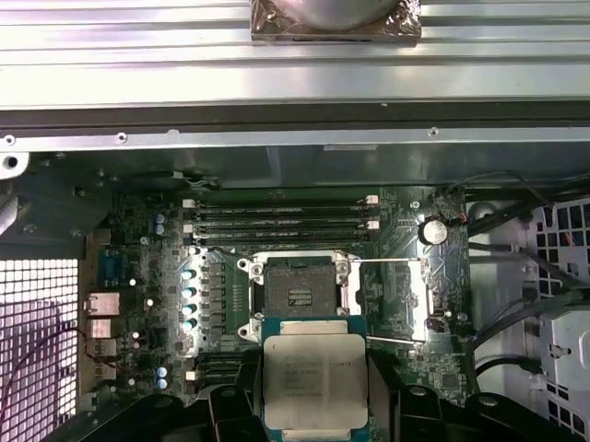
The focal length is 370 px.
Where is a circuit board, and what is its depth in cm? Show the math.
Position in the image: (179, 249)
Edge pixels: (120, 295), (469, 295)
Size in the image = 469 - 120 = 349 px
Real size ≈ 28.1 cm
Depth = focal length × real size / size in the image = 370 × 28.1 / 349 = 29.8 cm
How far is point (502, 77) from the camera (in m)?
0.33
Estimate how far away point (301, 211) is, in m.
0.31
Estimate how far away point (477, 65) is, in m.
0.33
